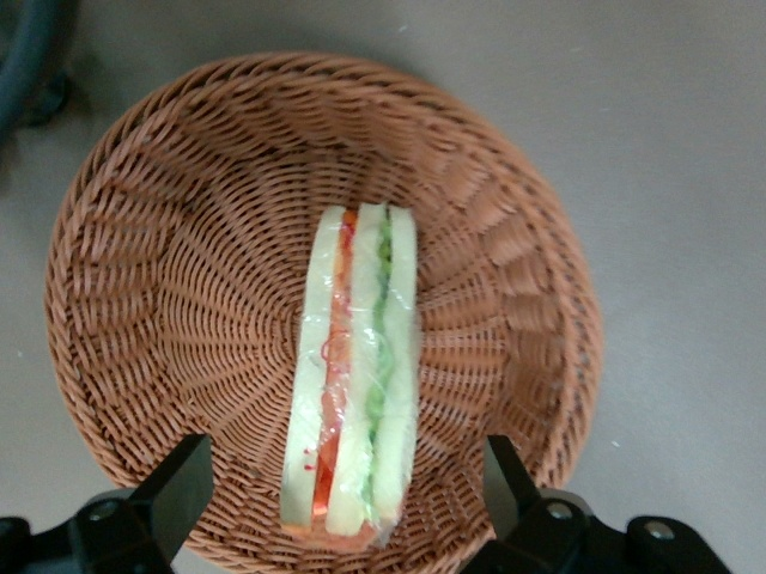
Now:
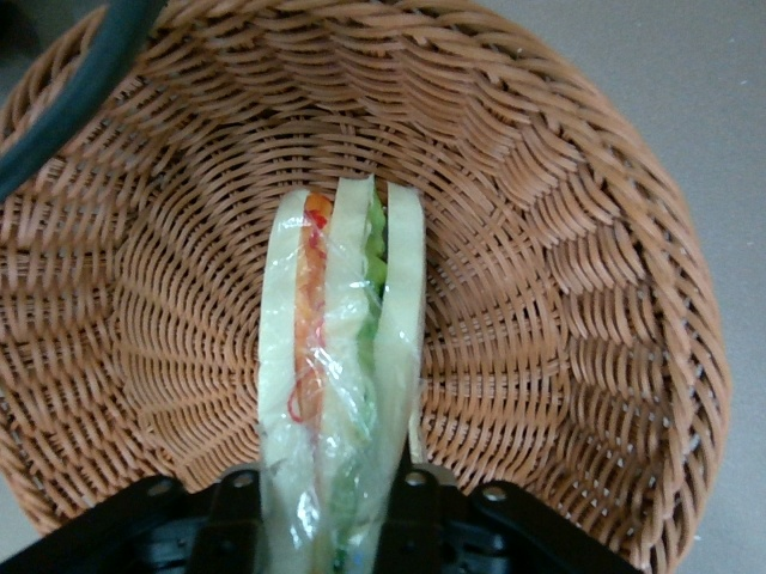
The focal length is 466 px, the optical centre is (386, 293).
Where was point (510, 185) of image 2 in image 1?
[451, 190]
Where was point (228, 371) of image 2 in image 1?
[252, 347]
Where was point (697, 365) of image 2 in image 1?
[578, 303]
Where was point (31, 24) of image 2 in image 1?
[86, 94]
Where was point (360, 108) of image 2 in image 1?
[340, 142]
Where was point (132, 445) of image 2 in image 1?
[177, 415]
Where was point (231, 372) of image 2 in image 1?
[254, 347]
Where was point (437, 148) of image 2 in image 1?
[397, 168]
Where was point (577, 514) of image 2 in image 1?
[519, 425]
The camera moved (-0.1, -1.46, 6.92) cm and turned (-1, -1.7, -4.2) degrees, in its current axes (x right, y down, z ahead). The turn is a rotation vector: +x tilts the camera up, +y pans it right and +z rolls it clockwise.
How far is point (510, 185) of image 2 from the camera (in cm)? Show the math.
Same point in image 1: (451, 190)
Lens distortion: small
Corrected for the turn = (451, 190) rotated by (1, 1.7, 4.2) degrees = (473, 187)
Disparity in x = 473 - 510 = -37 px
Pixels from centre = 473 - 386 = 87 px
Depth = (focal length * move right - pixels from centre * move ahead) / disparity = (466 * (-0.1) - 87 * 6.92) / (-37) = (-46.6 - 602.04) / (-37) = -648.64 / (-37) = 17.5 cm
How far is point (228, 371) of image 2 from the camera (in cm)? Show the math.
Same point in image 1: (252, 347)
Lens distortion: small
Corrected for the turn = (252, 347) rotated by (1, 1.7, 4.2) degrees = (264, 329)
Disparity in y = 329 - 371 = -42 px
Pixels from centre = 329 - 293 = 36 px
Depth = (focal length * move down - pixels from centre * move ahead) / disparity = (466 * (-1.46) - 36 * 6.92) / (-42) = (-680.36 - 249.12) / (-42) = -929.48 / (-42) = 22.1 cm
